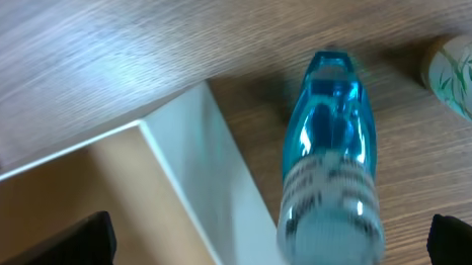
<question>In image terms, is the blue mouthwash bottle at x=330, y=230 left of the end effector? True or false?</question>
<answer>false</answer>
